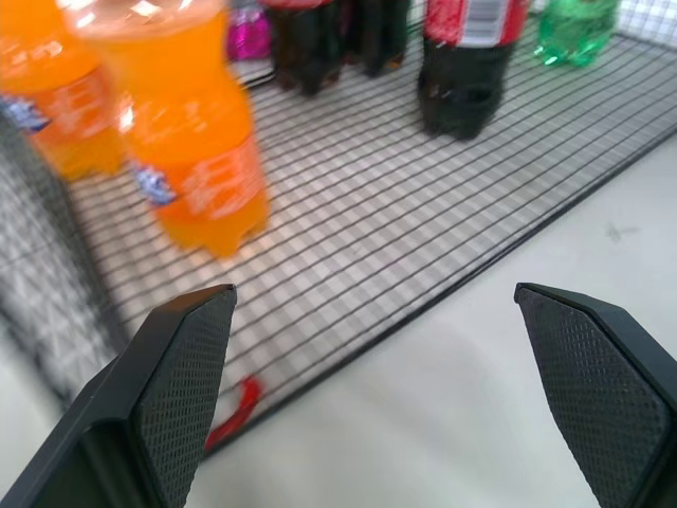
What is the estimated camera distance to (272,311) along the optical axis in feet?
0.683

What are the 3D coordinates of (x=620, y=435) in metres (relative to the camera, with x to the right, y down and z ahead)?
(0.045, 0.029, 0.066)

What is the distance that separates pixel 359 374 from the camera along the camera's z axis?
18.3 centimetres

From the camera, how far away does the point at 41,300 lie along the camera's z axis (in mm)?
122

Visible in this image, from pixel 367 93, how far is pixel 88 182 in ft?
0.719

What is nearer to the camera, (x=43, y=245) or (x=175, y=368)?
(x=175, y=368)

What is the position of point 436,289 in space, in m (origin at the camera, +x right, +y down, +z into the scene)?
(0.049, 0.017, 0.211)

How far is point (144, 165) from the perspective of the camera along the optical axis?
18.1cm

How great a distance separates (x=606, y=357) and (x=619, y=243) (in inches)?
7.45

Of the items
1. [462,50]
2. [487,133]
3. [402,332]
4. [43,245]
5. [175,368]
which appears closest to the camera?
[175,368]

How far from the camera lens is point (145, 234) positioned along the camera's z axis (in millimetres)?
246

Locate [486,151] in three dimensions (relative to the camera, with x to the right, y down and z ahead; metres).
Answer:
(0.101, -0.071, 0.283)

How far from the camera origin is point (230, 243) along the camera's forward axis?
223mm

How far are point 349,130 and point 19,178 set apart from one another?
0.203 metres

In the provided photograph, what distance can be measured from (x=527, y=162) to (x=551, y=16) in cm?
15.4

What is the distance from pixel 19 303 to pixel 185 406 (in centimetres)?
6.6

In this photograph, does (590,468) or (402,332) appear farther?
(402,332)

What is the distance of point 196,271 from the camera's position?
0.743 feet

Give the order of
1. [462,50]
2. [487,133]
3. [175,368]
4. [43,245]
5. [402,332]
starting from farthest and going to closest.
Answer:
[487,133] > [462,50] > [402,332] > [43,245] > [175,368]

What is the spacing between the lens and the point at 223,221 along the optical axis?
0.686 feet

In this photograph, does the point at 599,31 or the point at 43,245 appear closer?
the point at 43,245

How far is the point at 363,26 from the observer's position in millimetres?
322

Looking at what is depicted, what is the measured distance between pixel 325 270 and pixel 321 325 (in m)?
0.034
